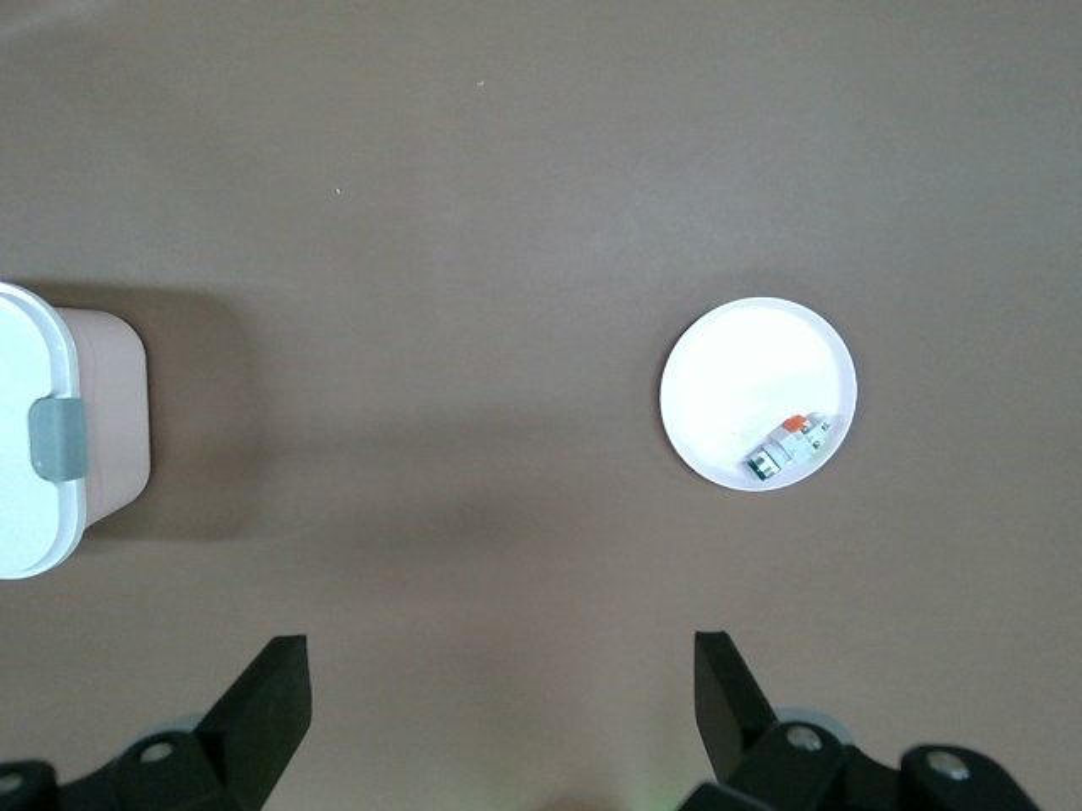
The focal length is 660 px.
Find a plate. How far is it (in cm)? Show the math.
Location: (761, 362)
Edge pixels: (660, 394), (856, 394)
Span in pixels = 856 - 660 = 196 px
Actual span ≈ 18.6 cm
Depth = focal length × actual span / span in pixels = 660 × 18.6 / 196 = 62.6 cm
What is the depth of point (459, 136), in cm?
60.9
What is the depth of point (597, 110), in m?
0.602
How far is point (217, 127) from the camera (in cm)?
61.5
